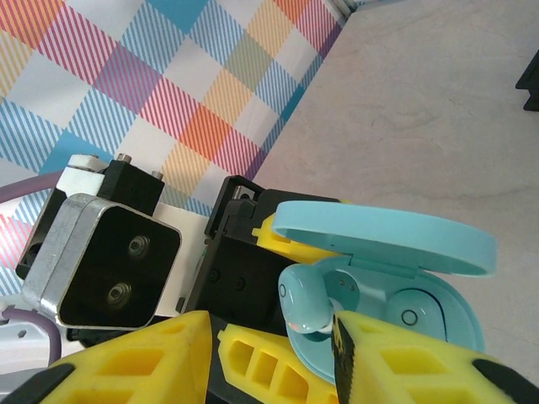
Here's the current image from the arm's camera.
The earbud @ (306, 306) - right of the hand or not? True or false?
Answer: true
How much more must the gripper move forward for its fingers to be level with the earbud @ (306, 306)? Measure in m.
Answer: 0.011
